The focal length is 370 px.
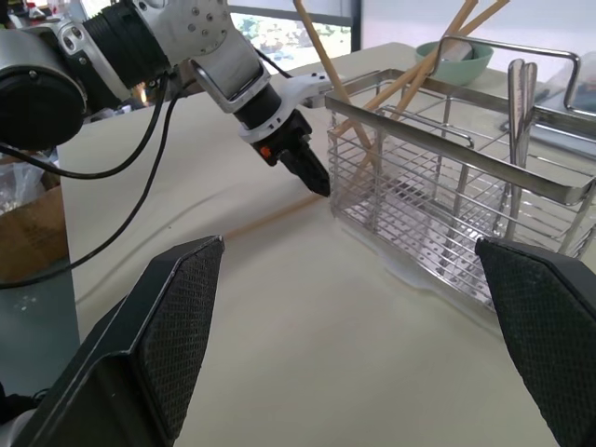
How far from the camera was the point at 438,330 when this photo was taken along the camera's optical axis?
0.940 feet

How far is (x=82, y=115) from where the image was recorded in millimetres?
263

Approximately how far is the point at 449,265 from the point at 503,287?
0.777ft

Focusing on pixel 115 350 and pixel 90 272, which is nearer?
pixel 115 350

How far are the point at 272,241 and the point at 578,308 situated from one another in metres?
0.33

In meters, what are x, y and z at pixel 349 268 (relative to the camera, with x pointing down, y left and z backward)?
(0.042, -0.053, -0.345)

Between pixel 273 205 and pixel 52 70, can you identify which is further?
pixel 273 205

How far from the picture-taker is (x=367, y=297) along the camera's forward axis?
318 mm

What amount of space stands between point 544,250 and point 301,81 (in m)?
0.31

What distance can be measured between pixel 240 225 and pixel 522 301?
1.122 ft

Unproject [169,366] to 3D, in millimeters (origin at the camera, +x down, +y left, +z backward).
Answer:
(26, 22, -66)

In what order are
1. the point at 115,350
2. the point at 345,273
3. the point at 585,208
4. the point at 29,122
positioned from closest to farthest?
the point at 115,350
the point at 585,208
the point at 29,122
the point at 345,273

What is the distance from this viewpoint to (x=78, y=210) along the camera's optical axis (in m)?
0.45

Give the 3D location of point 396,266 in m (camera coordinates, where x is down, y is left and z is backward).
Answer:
(0.040, -0.096, -0.340)

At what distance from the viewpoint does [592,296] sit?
0.06 metres

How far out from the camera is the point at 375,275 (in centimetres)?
33.5

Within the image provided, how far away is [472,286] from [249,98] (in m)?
0.25

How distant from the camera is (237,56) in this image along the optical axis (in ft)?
1.01

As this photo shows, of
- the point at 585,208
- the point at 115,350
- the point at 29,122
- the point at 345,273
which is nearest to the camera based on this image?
the point at 115,350

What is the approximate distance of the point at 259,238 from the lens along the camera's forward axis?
38.7 cm

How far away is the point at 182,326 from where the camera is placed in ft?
0.23

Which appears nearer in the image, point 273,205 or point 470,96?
point 470,96
